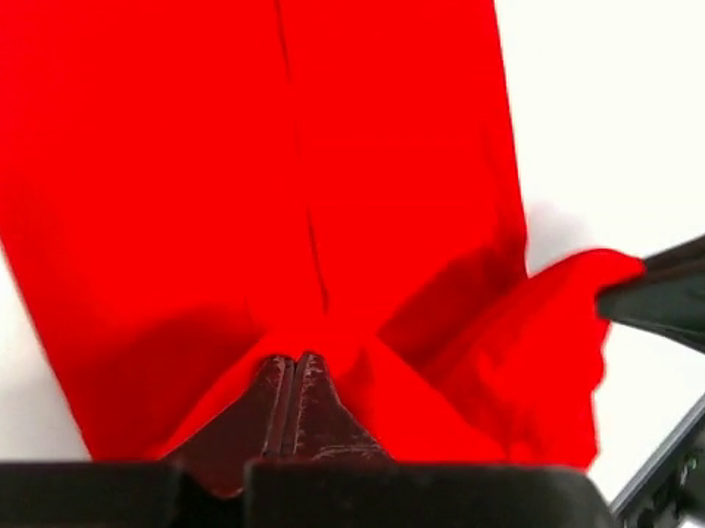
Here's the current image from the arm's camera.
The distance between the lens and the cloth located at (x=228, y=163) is 22.3 centimetres.
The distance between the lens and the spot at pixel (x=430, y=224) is 29.4 centimetres.
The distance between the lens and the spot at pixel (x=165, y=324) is 21.7 centimetres.
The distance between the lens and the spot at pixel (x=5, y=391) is 18.7 centimetres.
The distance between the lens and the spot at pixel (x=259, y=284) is 23.9 centimetres.
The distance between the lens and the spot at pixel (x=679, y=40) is 41.2 centimetres.
